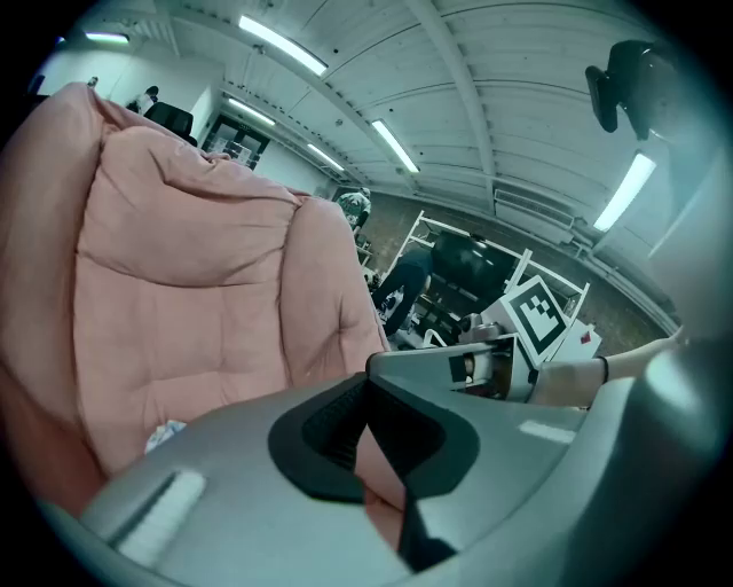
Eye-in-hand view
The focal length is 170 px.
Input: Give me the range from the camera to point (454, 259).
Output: ~260.2 centimeters
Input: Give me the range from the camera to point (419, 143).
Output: ~248.3 centimeters
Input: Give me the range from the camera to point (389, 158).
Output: ~308.9 centimeters
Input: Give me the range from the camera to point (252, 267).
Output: ~28.0 centimeters
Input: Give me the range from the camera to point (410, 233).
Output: ~338.4 centimeters
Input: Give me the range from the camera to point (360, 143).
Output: ~331.3 centimeters
